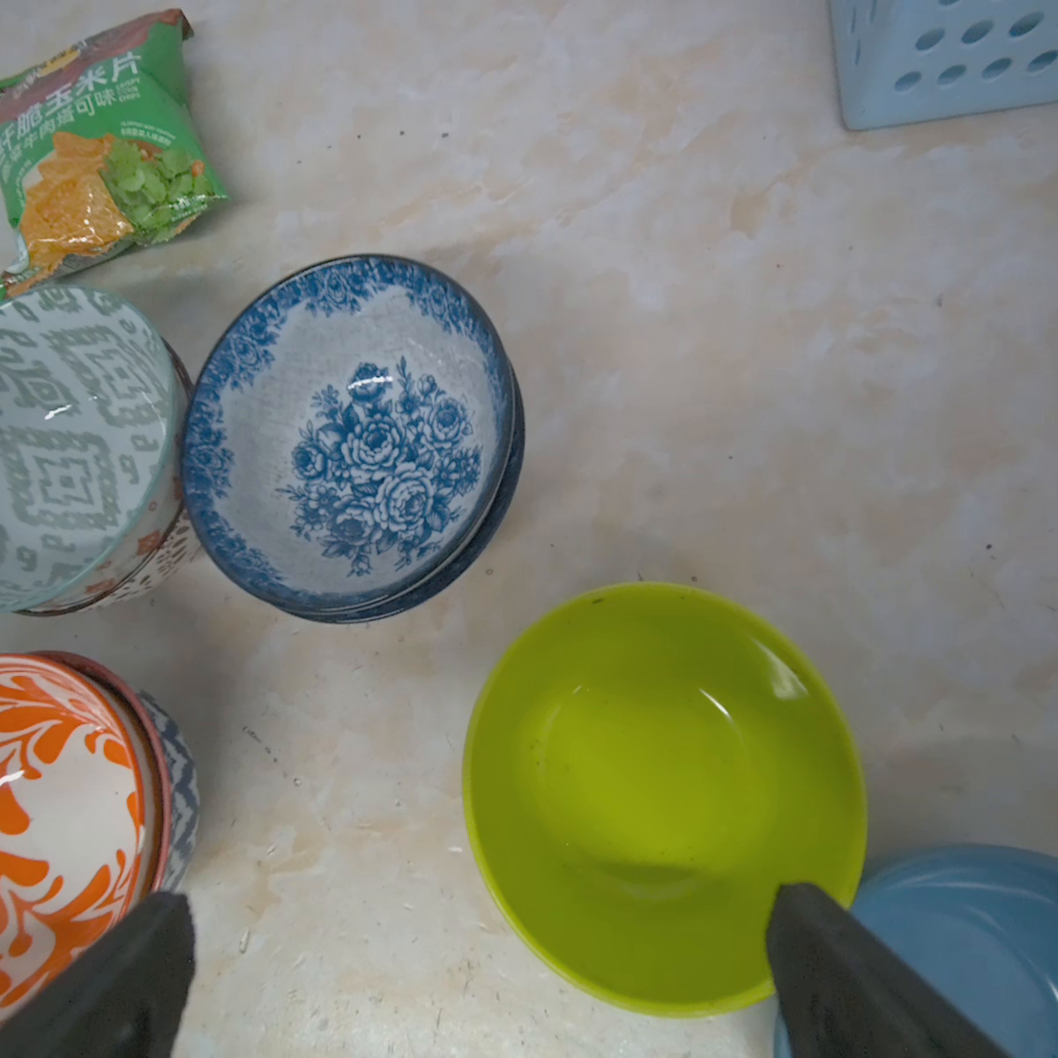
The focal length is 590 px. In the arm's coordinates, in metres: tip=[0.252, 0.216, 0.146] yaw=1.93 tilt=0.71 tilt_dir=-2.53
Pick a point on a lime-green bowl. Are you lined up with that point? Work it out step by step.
Lime-green bowl: pixel (659, 765)
Going straight down, the gripper lands at: (548, 784)
Offset right in the image ≈ 0.039 m
Offset up in the image ≈ 0.007 m
Image right, in the arm's axes = (cos(yaw), sin(yaw)) = (cos(1.93), sin(1.93)) = (-0.352, 0.936)
Image up, in the arm's axes = (-sin(yaw), cos(yaw)) = (-0.936, -0.352)
Move = offset right · image right + offset up · image up = 0.039 · (-0.352, 0.936) + 0.007 · (-0.936, -0.352) = (-0.020, 0.034) m
Target = tip + move = (0.252, 0.216) + (-0.020, 0.034) = (0.232, 0.250) m
Distance to move = √((-0.020)² + 0.034²) = 0.039 m
Lined up (within 0.02 m)? 0.039 ≥ 0.02, so no
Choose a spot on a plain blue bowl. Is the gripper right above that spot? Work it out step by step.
Plain blue bowl: pixel (1053, 957)
Going straight down, the gripper lands at: (548, 784)
Offset right in the image ≈ 0.148 m
Offset up in the image ≈ -0.041 m
Image right, in the arm's axes = (cos(yaw), sin(yaw)) = (cos(1.93), sin(1.93)) = (-0.352, 0.936)
Image up, in the arm's axes = (-sin(yaw), cos(yaw)) = (-0.936, -0.352)
Move = offset right · image right + offset up · image up = 0.148 · (-0.352, 0.936) + (-0.041) · (-0.936, -0.352) = (-0.014, 0.153) m
Target = tip + move = (0.252, 0.216) + (-0.014, 0.153) = (0.238, 0.369) m
Distance to move = √((-0.014)² + 0.153²) = 0.154 m
Lined up (within 0.02 m)? 0.154 ≥ 0.02, so no
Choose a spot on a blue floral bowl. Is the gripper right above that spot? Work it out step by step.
Blue floral bowl: pixel (353, 413)
Going straight down, the gripper lands at: (548, 784)
Offset right in the image ≈ -0.071 m
Offset up in the image ≈ 0.129 m
Image right, in the arm's axes = (cos(yaw), sin(yaw)) = (cos(1.93), sin(1.93)) = (-0.352, 0.936)
Image up, in the arm's axes = (-sin(yaw), cos(yaw)) = (-0.936, -0.352)
Move = offset right · image right + offset up · image up = -0.071 · (-0.352, 0.936) + 0.129 · (-0.936, -0.352) = (-0.096, -0.112) m
Target = tip + move = (0.252, 0.216) + (-0.096, -0.112) = (0.156, 0.104) m
Distance to move = √((-0.096)² + (-0.112)²) = 0.148 m
Lined up (within 0.02 m)? 0.148 ≥ 0.02, so no
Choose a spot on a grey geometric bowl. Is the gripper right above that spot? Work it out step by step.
Grey geometric bowl: pixel (30, 494)
Going straight down, the gripper lands at: (548, 784)
Offset right in the image ≈ -0.206 m
Offset up in the image ≈ 0.104 m
Image right, in the arm's axes = (cos(yaw), sin(yaw)) = (cos(1.93), sin(1.93)) = (-0.352, 0.936)
Image up, in the arm's axes = (-sin(yaw), cos(yaw)) = (-0.936, -0.352)
Move = offset right · image right + offset up · image up = -0.206 · (-0.352, 0.936) + 0.104 · (-0.936, -0.352) = (-0.025, -0.229) m
Target = tip + move = (0.252, 0.216) + (-0.025, -0.229) = (0.227, -0.013) m
Distance to move = √((-0.025)² + (-0.229)²) = 0.230 m
Lined up (within 0.02 m)? 0.230 ≥ 0.02, so no
